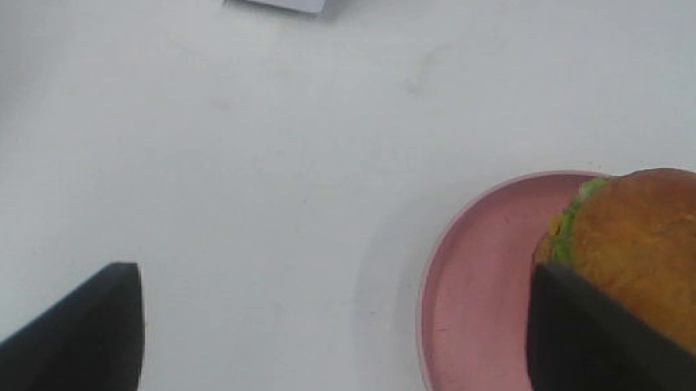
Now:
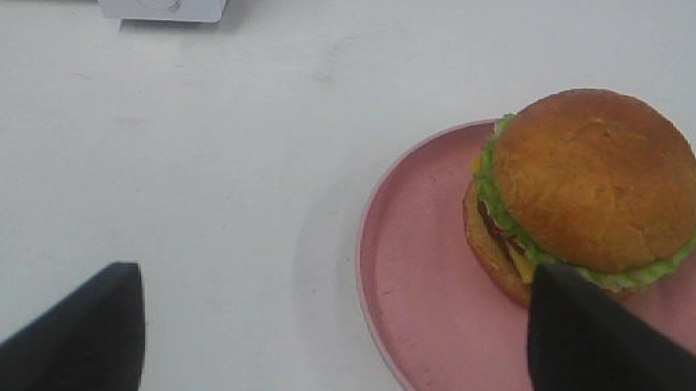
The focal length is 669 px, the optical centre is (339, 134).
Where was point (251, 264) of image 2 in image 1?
[317, 270]
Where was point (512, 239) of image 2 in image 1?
hidden
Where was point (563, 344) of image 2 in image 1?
on the gripper
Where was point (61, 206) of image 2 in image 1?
[149, 178]
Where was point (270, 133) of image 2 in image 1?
[352, 138]
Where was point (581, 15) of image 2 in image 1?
[692, 59]
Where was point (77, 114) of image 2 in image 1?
[173, 87]
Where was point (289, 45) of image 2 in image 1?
[384, 45]
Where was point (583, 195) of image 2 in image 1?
[659, 293]
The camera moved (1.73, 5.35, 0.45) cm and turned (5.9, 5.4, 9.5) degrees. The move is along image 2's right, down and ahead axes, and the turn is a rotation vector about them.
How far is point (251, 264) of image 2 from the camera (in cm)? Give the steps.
Same point in image 1: (317, 270)
Lens distortion: small
Without the rotation = (317, 270) rotated by (-5.9, -5.4, -9.5) degrees = (282, 352)
Parallax in y = 352 − 264 = 88 px
Pixels from centre = 352 − 134 = 218 px
Depth = (focal length × move down − pixels from centre × move ahead) ÷ parallax = (669 × 5.35 − 218 × 0.45) ÷ 88 = (3579.15 − 98.1) ÷ 88 = 3481.05 ÷ 88 = 39.6 cm
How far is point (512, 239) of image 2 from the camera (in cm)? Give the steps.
Same point in image 1: hidden, so can't triangulate
Depth ≈ 33.7 cm
